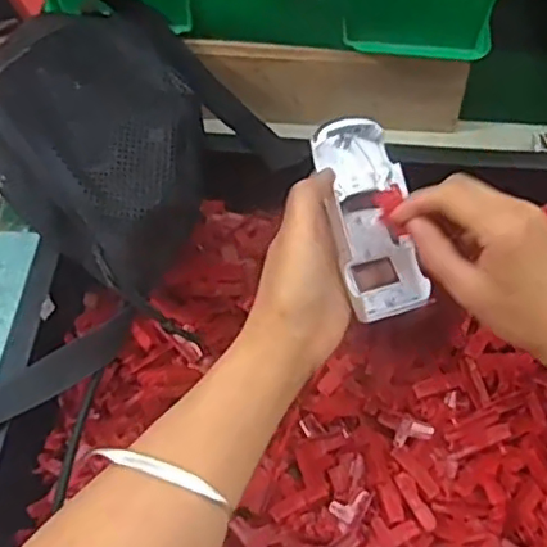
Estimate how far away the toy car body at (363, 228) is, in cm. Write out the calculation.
Endpoints: (345, 118), (397, 317)
Physical size ≈ 13.6 cm
Apparent size = √((397 − 345)² + (317 − 118)²) = 206 px
Focal length ≈ 720 px
Depth = focal length × physical size ÷ apparent size = 720 × 13.6 ÷ 206 = 47.5 cm
